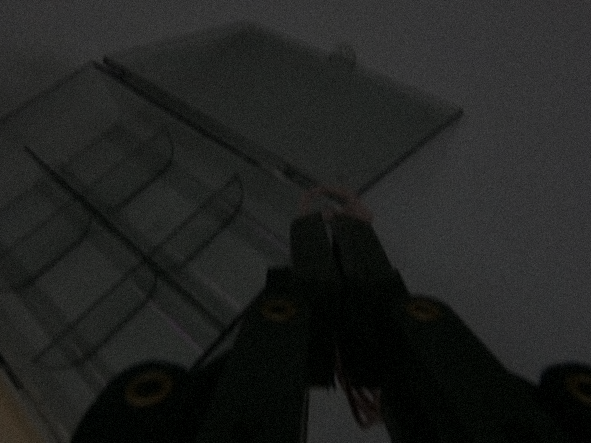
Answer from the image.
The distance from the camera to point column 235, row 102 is 0.269 meters.
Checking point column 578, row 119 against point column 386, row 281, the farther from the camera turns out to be point column 578, row 119.
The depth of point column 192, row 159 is 0.243 meters.
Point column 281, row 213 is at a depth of 0.217 meters.
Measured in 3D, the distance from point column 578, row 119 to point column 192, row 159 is 0.229 meters.
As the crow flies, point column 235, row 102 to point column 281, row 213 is 0.098 meters.
